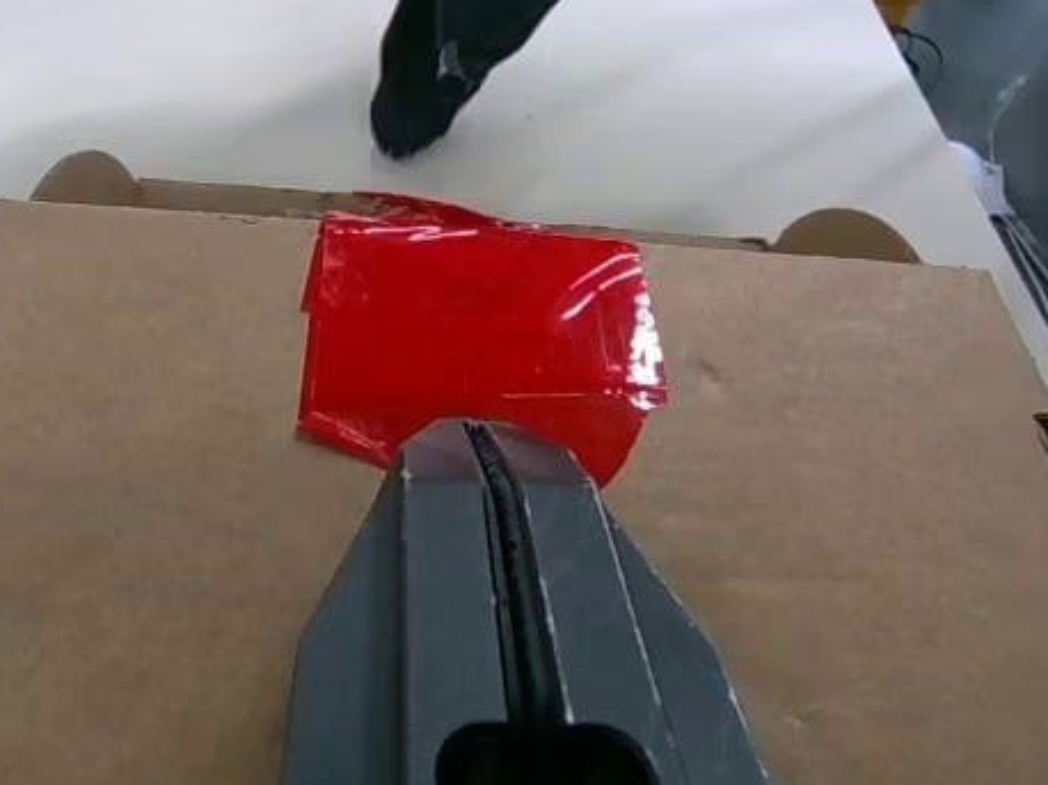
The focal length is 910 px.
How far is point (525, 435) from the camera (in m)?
0.086
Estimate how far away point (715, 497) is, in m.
0.110
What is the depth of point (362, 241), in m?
0.129
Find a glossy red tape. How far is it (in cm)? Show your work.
Pixel: (474, 332)
Endpoints: (307, 325), (662, 354)
Apparent size = √((662 − 307)² + (354 − 325)²) = 356 px
True size ≈ 4.7 cm
Distance = focal length × true size ÷ apparent size = 910 × 4.7 ÷ 356 = 12.0 cm
